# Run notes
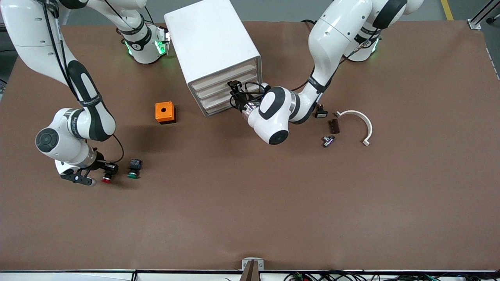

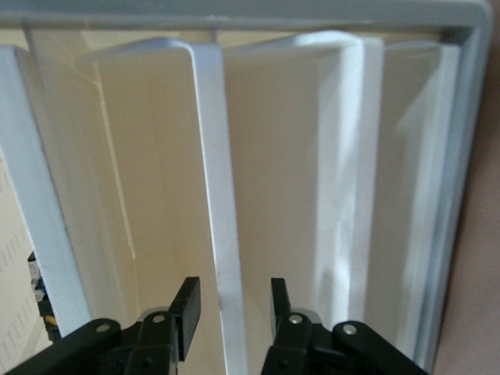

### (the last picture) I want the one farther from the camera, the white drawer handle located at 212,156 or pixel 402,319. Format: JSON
{"estimate": "pixel 402,319"}

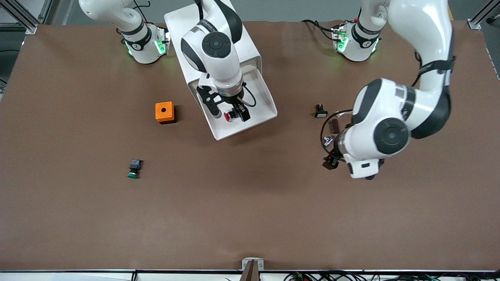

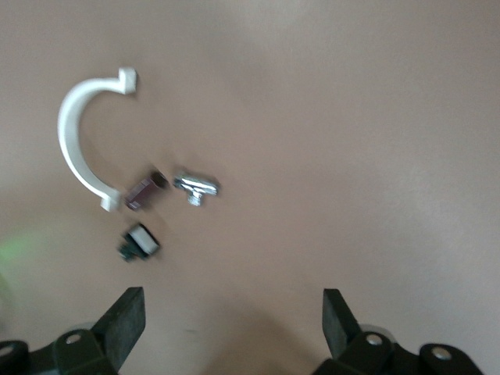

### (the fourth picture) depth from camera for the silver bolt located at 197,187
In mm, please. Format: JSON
{"estimate_mm": 403}

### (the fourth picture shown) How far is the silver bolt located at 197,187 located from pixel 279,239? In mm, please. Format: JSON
{"estimate_mm": 132}

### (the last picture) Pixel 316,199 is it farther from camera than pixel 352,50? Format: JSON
{"estimate": true}

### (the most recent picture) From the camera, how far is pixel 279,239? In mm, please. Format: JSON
{"estimate_mm": 417}

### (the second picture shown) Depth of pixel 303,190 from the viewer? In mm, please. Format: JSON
{"estimate_mm": 201}

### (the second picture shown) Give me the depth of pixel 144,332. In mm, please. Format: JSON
{"estimate_mm": 108}

